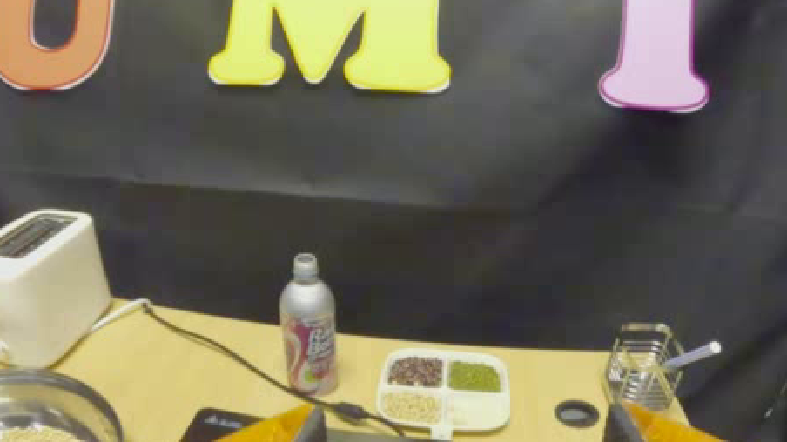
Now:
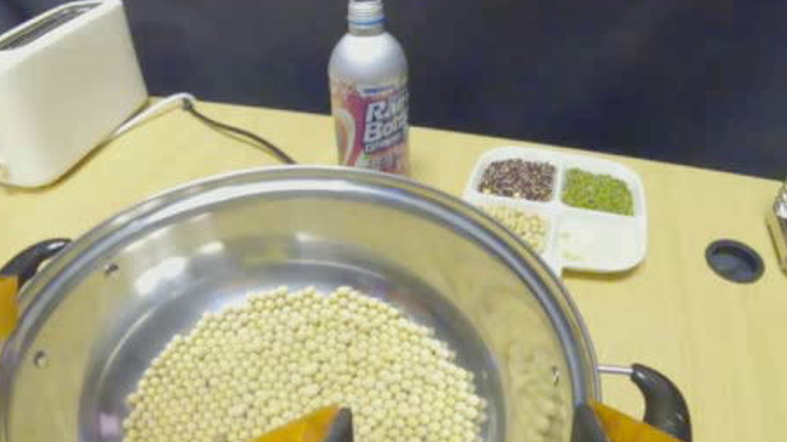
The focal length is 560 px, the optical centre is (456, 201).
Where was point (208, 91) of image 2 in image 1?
[161, 295]
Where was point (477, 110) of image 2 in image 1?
[383, 316]
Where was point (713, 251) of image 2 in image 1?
[561, 409]
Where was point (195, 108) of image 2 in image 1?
[155, 312]
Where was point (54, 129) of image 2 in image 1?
[48, 327]
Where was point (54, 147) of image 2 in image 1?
[48, 341]
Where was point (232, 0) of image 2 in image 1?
[179, 220]
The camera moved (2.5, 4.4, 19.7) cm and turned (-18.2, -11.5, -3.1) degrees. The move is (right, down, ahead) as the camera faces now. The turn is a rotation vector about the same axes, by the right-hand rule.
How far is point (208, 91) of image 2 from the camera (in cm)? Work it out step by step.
Same point in image 1: (161, 295)
Lens distortion: too large to triangulate
Depth by eye ≈ 72.0 cm
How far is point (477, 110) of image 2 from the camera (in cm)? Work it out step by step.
Same point in image 1: (383, 316)
Lens distortion: too large to triangulate
Depth by eye ≈ 66.8 cm
